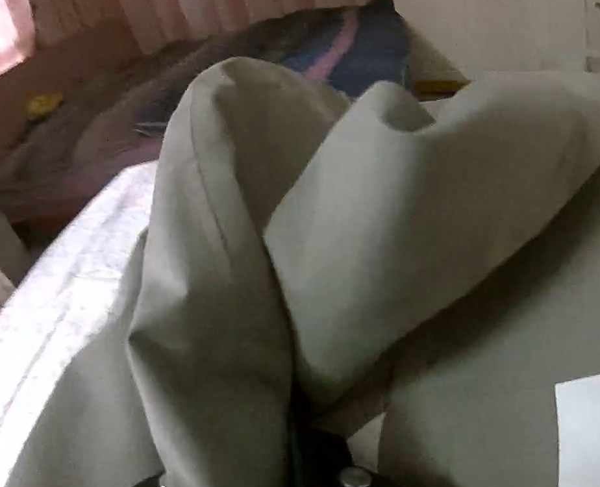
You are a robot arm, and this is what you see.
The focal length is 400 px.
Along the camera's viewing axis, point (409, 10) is 202 centimeters out.
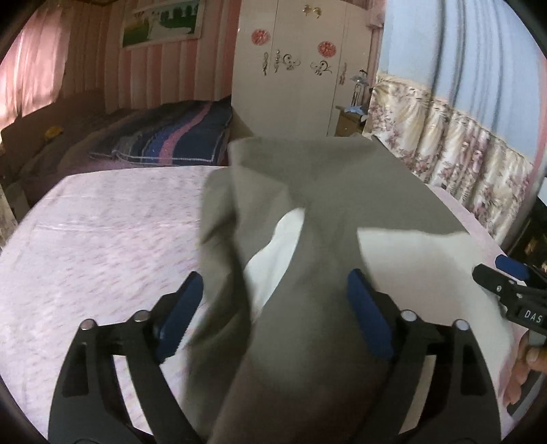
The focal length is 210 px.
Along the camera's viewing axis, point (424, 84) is 29 centimeters out.
